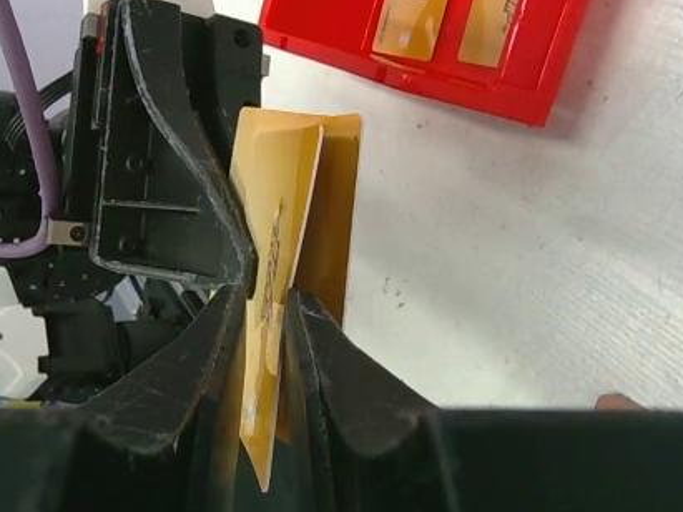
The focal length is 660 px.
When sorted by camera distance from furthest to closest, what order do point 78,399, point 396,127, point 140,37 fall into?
point 78,399 → point 396,127 → point 140,37

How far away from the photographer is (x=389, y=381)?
0.303 feet

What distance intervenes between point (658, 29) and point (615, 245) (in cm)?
9.5

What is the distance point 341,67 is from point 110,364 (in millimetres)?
330

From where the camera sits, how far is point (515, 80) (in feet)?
0.976

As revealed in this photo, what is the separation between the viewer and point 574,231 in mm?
318

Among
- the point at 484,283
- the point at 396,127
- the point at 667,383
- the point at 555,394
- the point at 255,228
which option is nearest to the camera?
the point at 255,228

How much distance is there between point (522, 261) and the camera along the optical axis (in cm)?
33.9

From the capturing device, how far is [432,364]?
383 mm

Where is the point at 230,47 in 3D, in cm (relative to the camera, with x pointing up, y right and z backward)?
(7.9, -4.2, -24.2)

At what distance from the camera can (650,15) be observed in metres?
0.291

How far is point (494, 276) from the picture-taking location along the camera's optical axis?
1.155 ft

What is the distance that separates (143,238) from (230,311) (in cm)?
11.1

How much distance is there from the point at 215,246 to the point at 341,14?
0.873 feet

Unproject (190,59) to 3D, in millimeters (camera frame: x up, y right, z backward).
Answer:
(75, -58, -241)

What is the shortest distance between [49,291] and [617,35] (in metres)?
0.321

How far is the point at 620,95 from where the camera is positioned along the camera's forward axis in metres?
0.302

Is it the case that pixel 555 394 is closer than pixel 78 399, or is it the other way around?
pixel 555 394

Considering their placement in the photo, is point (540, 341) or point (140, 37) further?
point (540, 341)

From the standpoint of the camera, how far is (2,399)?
487mm

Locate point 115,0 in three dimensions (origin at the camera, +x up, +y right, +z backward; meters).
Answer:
(0.093, -0.082, -0.226)

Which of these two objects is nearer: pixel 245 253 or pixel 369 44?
pixel 245 253

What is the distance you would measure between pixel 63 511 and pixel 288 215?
117 mm
